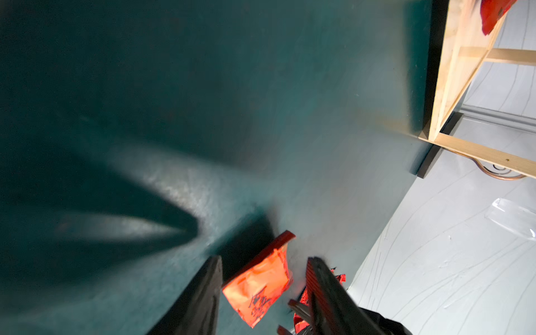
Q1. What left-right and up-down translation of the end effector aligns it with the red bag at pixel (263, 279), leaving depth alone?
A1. 0.0 inches to the left; 1.5 inches down.

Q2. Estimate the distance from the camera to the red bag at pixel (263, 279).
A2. About 5.1 inches.

